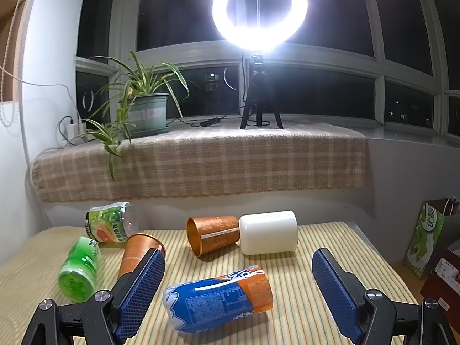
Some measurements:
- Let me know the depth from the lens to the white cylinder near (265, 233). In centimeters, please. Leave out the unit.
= 34.9
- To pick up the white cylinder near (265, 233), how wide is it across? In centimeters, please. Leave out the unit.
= 9.4
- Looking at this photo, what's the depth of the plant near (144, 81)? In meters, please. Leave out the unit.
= 0.508
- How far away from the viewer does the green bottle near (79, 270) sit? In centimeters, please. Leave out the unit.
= 23.6
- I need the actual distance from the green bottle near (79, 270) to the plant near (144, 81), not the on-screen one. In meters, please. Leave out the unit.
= 0.497
